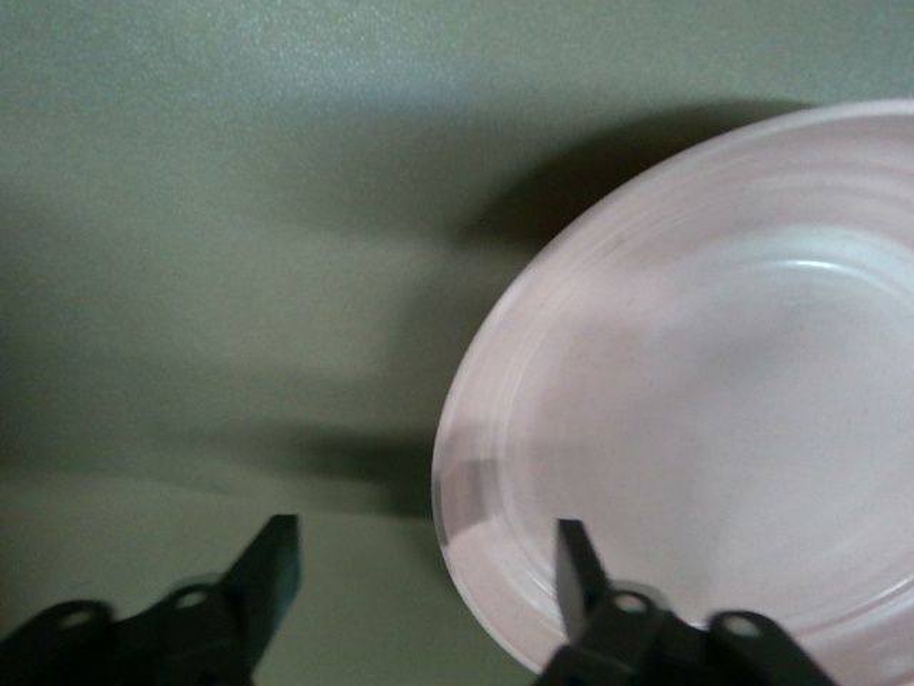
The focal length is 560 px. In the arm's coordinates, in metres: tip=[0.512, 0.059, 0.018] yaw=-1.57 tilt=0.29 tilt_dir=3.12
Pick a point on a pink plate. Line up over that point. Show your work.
Pink plate: pixel (716, 415)
Going straight down, the gripper lands at: (431, 504)
Gap right in the image ≈ 0.089 m
Gap up in the image ≈ 0.035 m
Image right, in the arm's axes = (cos(yaw), sin(yaw)) = (cos(-1.57), sin(-1.57)) = (0.001, -1.000)
Image up, in the arm's axes = (-sin(yaw), cos(yaw)) = (1.000, 0.001)
Move = gap right × image right + gap up × image up = 0.089 × (0.001, -1.000) + 0.035 × (1.000, 0.001) = (0.035, -0.089) m
Goal = tip + move = (0.512, 0.059) + (0.035, -0.089) = (0.547, -0.030) m
Distance to move = √(0.035² + (-0.089)²) = 0.096 m
Lined up to begin with (within 0.02 m)? 0.096 ≥ 0.02, so no
